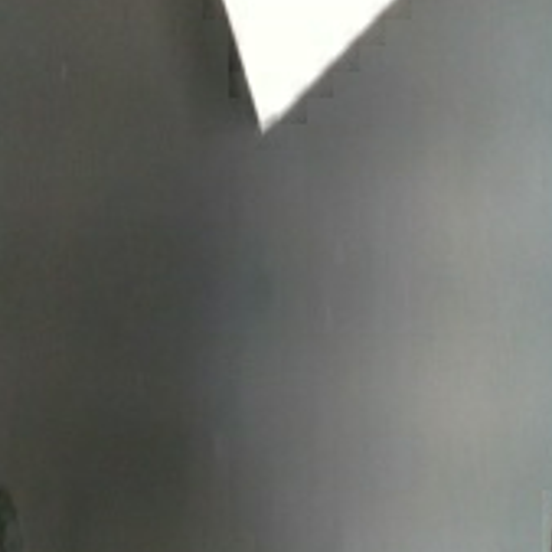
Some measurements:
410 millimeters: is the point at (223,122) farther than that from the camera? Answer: no
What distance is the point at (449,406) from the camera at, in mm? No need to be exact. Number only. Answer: 184
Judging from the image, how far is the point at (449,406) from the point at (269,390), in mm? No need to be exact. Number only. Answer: 64
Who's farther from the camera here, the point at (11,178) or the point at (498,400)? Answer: point at (498,400)
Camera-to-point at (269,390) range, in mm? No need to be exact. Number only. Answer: 173
